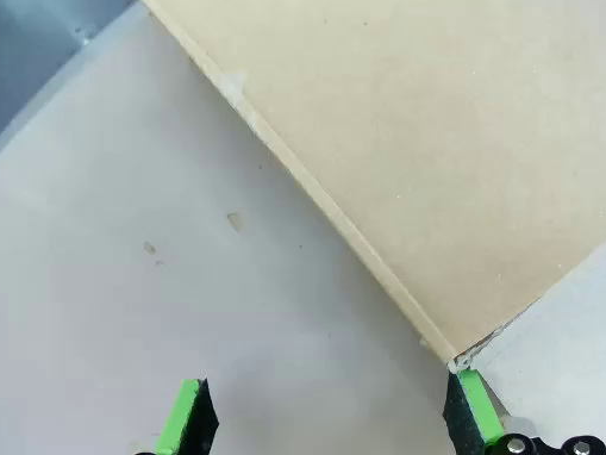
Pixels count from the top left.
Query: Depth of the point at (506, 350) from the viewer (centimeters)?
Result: About 21.3 cm from the camera.
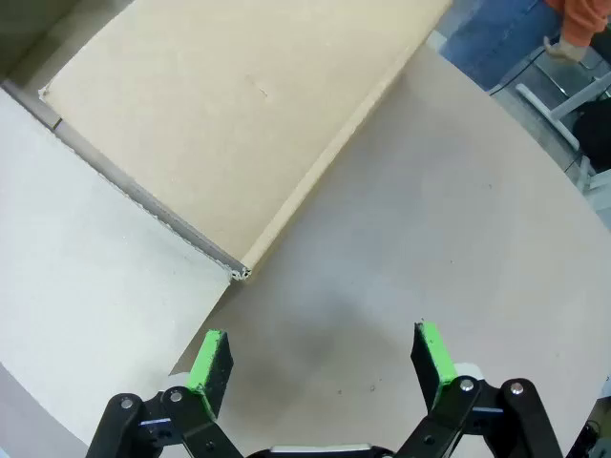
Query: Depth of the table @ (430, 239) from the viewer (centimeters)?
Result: About 23.4 cm from the camera.
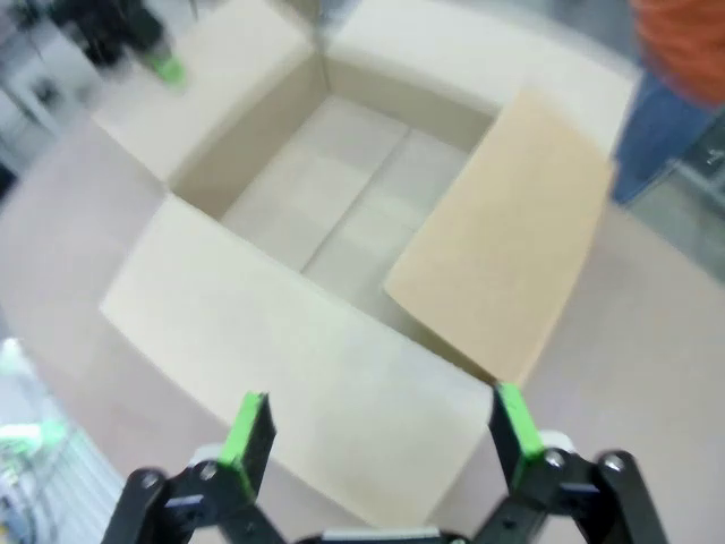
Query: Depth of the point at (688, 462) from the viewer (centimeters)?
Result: About 26.9 cm from the camera.
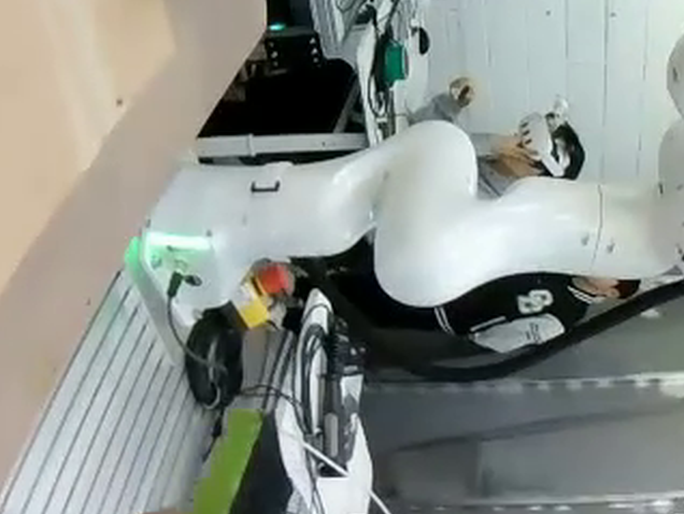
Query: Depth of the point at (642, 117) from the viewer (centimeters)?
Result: About 351.4 cm from the camera.
